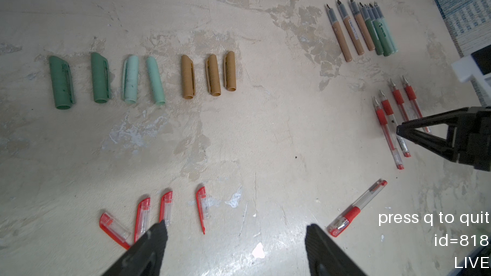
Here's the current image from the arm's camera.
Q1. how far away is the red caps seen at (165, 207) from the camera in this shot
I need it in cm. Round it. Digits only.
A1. 21

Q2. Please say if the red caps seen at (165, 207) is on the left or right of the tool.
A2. left

